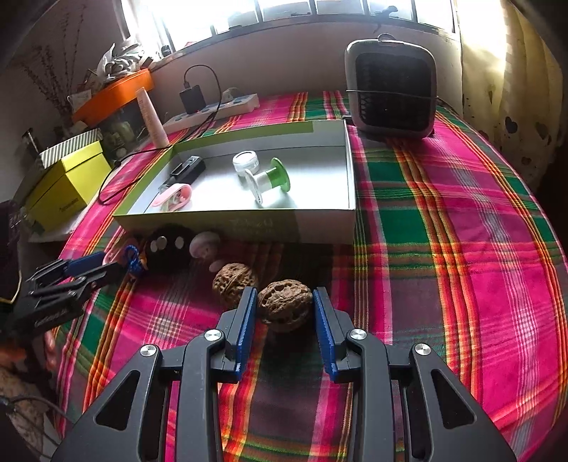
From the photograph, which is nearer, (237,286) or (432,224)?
(237,286)

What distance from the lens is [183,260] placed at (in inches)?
6.40

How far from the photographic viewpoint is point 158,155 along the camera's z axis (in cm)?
36.3

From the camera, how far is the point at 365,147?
0.765ft

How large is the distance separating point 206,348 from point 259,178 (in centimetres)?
14.1

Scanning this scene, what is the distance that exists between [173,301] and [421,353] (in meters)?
0.164

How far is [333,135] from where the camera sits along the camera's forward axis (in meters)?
0.229

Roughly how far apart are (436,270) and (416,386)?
0.100 metres

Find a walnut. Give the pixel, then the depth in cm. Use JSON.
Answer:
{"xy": [284, 309], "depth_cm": 10.8}

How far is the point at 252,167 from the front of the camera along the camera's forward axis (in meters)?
0.225

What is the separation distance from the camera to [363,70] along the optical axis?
0.187m

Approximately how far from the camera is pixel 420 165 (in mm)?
198

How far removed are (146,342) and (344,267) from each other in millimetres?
159

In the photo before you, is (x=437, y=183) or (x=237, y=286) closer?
(x=237, y=286)

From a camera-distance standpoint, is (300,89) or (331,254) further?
(300,89)

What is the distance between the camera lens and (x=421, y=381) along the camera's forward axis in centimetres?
4.9

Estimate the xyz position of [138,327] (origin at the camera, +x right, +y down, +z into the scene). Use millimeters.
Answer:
(-117, 73, 139)

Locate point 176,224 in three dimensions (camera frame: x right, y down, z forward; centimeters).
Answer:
(-8.9, -1.2, 16.9)
